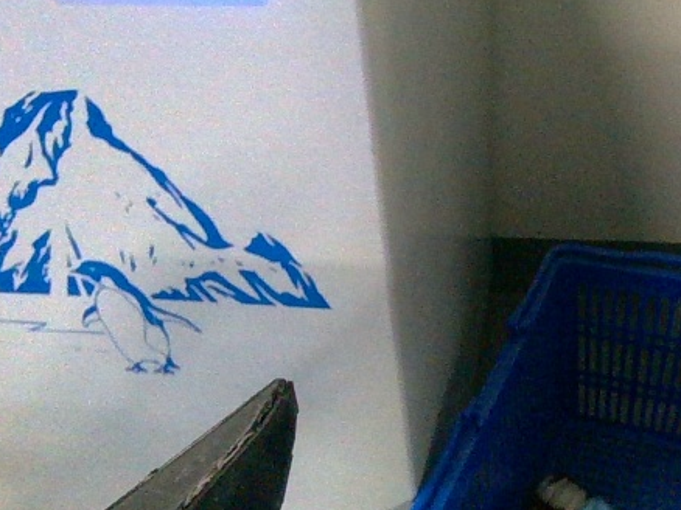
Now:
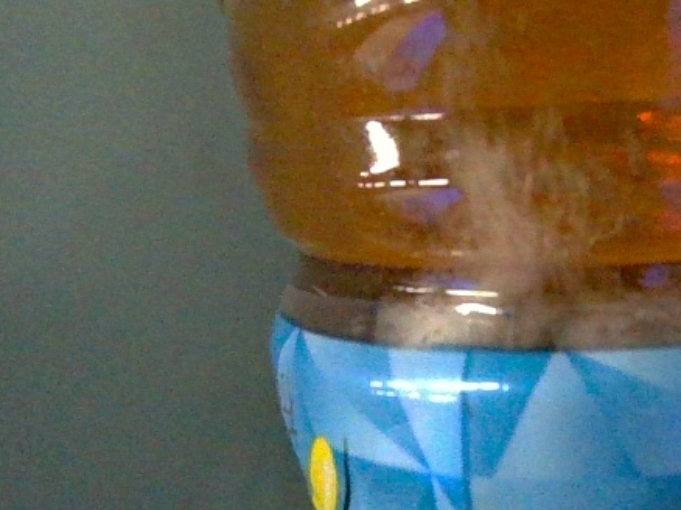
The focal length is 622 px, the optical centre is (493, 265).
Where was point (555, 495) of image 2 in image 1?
out of view
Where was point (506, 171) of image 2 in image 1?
out of view
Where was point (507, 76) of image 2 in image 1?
out of view
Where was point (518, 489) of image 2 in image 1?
out of view
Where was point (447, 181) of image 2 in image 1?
out of view
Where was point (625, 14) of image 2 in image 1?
out of view
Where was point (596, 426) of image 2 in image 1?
out of view
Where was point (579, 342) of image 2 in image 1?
out of view
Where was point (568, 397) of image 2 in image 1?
out of view
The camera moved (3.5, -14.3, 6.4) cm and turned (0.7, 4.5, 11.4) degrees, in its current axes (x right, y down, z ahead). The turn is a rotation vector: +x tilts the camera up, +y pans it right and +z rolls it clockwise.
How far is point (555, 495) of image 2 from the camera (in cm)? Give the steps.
In image 1: out of view, so can't triangulate
Depth ~ 6.1 cm
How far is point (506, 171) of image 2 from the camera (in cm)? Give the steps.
In image 1: out of view, so can't triangulate
Depth ~ 8.3 cm
